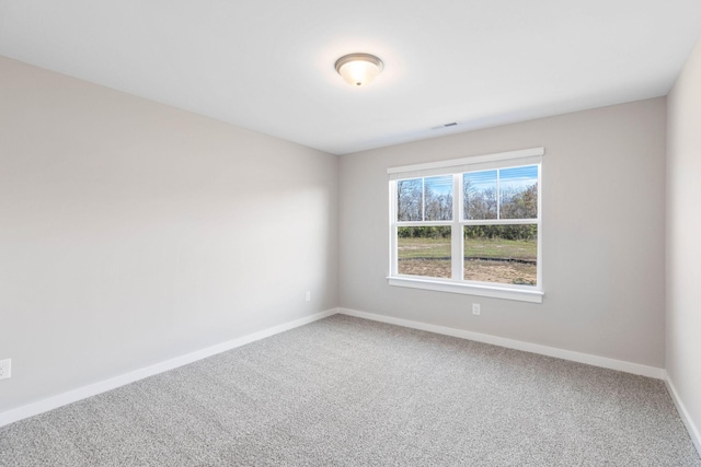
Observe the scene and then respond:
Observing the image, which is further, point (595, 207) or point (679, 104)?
point (595, 207)

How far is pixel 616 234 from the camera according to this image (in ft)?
9.71

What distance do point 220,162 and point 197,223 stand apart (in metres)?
0.67

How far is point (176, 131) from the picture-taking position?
3.05m

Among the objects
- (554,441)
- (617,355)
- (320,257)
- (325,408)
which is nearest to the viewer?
(554,441)

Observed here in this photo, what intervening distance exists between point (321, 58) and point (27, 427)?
2990 mm

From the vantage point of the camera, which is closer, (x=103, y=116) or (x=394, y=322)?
(x=103, y=116)

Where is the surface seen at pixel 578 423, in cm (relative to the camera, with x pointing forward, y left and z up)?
(215, -146, -122)

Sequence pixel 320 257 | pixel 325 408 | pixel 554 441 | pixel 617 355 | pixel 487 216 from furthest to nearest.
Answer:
1. pixel 320 257
2. pixel 487 216
3. pixel 617 355
4. pixel 325 408
5. pixel 554 441

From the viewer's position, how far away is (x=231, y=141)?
11.5 ft

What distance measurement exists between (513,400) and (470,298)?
144cm

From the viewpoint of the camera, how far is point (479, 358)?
322cm

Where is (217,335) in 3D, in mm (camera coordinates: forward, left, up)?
(3396, 1341, -1026)

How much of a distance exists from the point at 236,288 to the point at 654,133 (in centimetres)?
406

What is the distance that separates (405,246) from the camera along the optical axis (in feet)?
14.6

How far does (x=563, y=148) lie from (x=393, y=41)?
2.17m

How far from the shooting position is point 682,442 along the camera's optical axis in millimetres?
1961

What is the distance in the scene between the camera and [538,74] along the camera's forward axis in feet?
7.91

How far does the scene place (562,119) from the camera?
10.5 ft

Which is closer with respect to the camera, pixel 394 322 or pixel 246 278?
pixel 246 278

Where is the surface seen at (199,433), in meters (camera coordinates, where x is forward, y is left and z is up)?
(2.05, 0.92, -1.22)

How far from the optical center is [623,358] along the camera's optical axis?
2.94 meters

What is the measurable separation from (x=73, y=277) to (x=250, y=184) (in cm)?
177
